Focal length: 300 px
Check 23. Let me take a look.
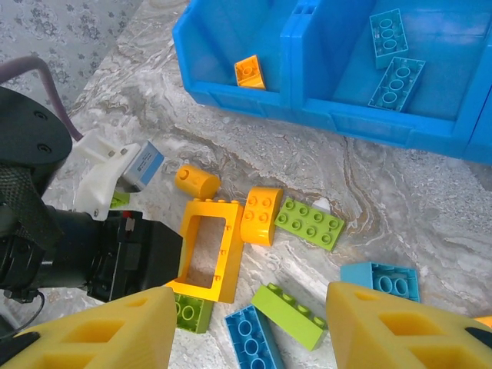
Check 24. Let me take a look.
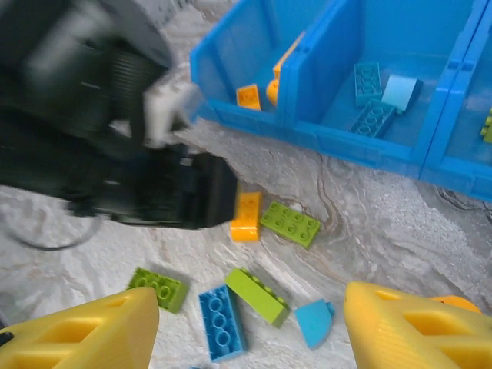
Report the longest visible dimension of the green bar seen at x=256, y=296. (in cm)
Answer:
6.6 centimetres
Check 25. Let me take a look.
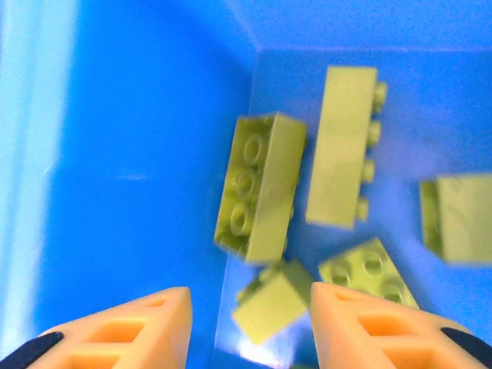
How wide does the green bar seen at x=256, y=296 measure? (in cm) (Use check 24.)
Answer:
2.3 centimetres
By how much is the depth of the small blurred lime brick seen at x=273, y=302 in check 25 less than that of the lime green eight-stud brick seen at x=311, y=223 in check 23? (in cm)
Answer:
16.9 centimetres
